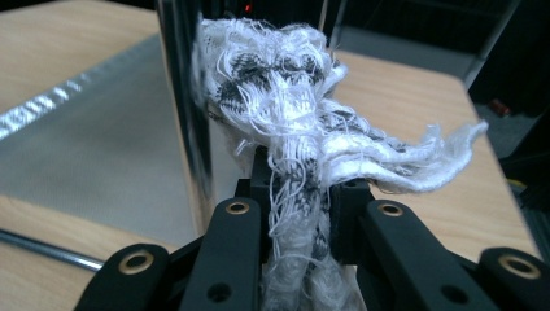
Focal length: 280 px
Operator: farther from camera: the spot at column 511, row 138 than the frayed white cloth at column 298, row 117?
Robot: yep
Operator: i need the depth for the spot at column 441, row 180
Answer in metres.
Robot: 0.094 m or so.
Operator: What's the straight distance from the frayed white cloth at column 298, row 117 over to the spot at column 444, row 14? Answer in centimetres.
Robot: I'd say 177.6 cm.
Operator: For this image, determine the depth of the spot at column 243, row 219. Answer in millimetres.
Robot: Somewhere near 68 mm.
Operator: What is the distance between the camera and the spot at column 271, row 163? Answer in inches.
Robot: Maybe 3.4 in.
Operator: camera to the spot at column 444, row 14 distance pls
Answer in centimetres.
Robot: Roughly 145.4 cm.
